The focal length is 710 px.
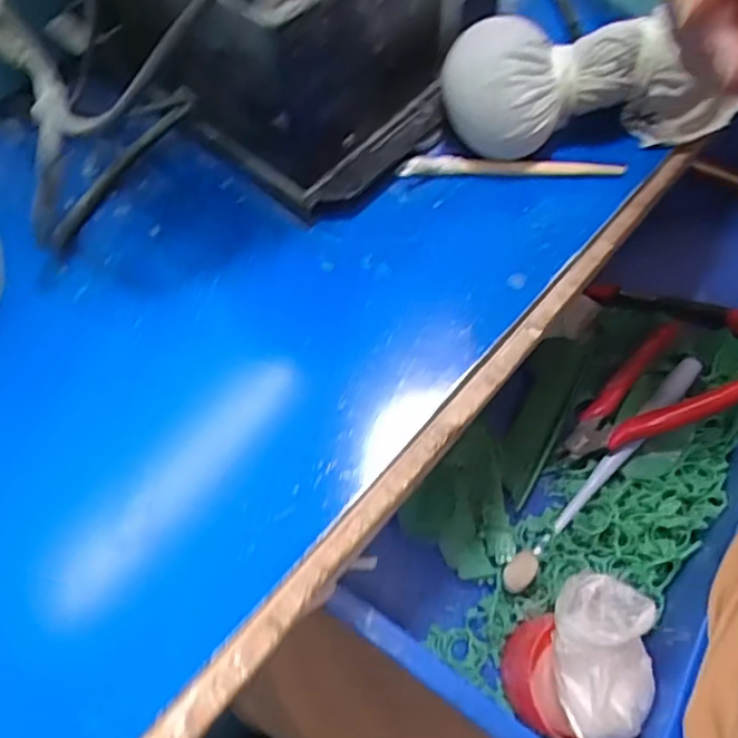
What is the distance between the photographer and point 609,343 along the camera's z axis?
18.15 inches

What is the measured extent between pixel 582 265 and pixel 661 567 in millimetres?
187

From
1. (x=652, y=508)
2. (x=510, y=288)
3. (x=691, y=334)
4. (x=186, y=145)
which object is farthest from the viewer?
(x=691, y=334)

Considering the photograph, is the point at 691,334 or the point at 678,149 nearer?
the point at 678,149

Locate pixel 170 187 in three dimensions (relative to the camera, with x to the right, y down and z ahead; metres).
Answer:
(-0.100, -0.091, 0.359)

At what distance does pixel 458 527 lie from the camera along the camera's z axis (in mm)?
411

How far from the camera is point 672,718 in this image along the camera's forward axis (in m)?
0.34

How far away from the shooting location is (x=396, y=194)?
1.153 ft

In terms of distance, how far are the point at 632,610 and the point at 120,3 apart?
0.37m

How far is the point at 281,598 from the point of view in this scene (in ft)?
0.88

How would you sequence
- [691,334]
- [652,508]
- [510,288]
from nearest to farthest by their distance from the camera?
[510,288] < [652,508] < [691,334]

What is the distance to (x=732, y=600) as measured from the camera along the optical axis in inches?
13.31

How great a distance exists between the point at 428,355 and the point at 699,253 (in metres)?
0.28

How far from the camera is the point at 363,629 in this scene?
32.8 cm

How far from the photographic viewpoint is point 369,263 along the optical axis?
0.34 m

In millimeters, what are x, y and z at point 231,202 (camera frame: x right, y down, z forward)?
(-69, -83, 354)

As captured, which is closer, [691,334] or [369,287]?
[369,287]

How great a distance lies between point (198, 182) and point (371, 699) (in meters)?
0.30

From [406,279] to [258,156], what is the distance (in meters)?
0.10

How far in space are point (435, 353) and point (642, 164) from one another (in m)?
0.15

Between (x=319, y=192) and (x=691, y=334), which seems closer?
(x=319, y=192)

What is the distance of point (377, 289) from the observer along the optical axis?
331 mm

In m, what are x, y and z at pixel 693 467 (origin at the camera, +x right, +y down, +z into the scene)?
(0.193, 0.059, 0.423)
